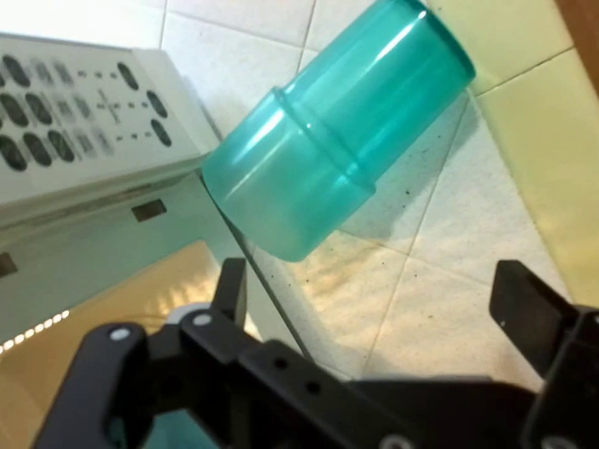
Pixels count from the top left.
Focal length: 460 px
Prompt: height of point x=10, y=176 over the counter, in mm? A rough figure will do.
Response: 178 mm.

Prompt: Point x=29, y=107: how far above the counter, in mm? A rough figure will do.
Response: 152 mm.

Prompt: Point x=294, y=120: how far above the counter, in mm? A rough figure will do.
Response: 75 mm.

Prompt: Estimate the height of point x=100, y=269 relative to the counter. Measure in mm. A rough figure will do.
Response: 136 mm.

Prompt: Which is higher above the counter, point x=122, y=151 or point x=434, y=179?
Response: Point x=122, y=151.

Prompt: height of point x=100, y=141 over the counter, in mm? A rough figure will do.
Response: 124 mm.

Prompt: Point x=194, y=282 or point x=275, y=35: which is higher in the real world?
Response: Point x=194, y=282.

